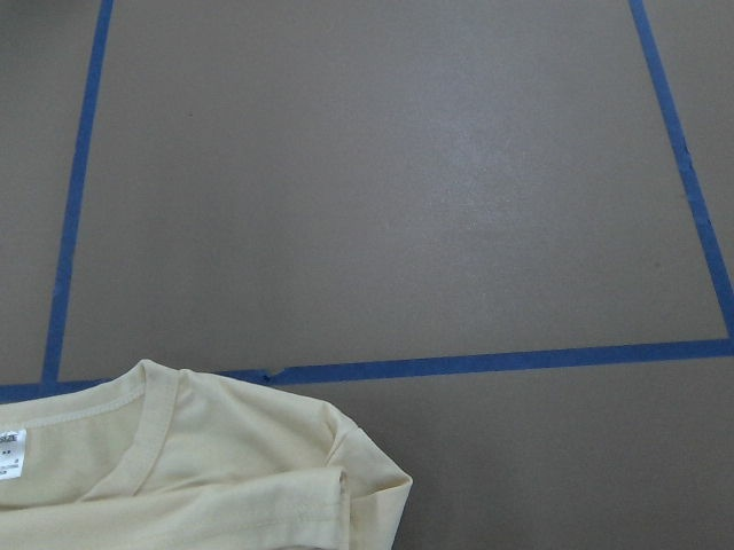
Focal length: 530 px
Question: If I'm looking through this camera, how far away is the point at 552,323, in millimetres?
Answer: about 306 mm

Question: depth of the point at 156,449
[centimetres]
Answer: about 28.8 cm

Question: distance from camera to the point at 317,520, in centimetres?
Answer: about 27.3 cm

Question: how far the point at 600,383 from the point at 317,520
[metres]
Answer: about 0.169 m

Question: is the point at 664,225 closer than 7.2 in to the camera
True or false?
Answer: false

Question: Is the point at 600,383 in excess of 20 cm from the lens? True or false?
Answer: true

